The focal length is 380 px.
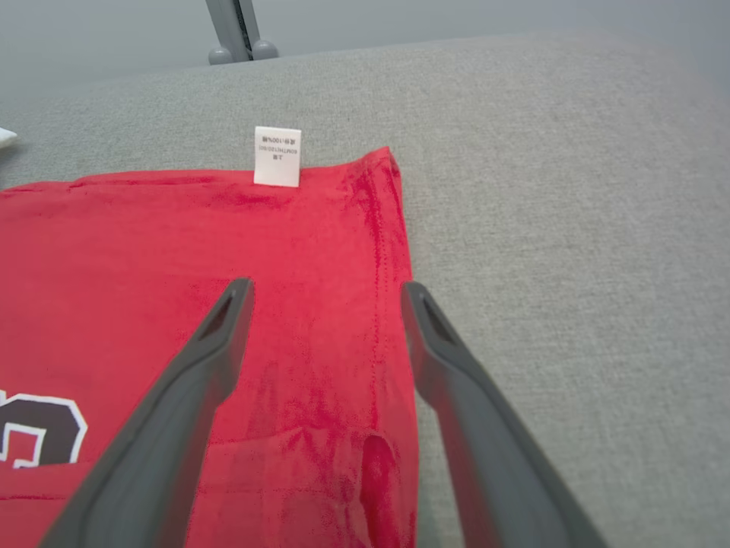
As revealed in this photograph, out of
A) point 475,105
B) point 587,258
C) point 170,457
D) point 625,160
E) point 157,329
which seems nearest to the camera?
point 170,457

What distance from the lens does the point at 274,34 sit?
1.789 ft

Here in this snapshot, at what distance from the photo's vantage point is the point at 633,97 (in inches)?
10.29

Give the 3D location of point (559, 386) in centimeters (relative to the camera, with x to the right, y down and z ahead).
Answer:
(8.0, 4.6, 16.0)

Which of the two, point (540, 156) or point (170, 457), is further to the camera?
point (540, 156)

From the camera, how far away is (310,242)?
7.50 inches

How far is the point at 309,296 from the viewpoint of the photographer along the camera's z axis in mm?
175

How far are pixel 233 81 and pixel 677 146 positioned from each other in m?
0.314

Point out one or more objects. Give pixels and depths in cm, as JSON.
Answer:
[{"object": "garment", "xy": [112, 290], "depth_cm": 17.6}]

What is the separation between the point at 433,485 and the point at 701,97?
1.039 feet

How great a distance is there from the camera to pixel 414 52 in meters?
0.306

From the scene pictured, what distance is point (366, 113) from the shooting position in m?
0.253

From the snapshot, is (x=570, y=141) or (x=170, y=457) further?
(x=570, y=141)

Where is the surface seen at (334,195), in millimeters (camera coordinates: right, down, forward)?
(-17, -44, 205)

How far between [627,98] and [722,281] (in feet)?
0.470

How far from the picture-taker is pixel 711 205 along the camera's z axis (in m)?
0.210

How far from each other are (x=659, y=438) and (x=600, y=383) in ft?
0.091

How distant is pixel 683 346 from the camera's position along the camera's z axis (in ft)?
0.555
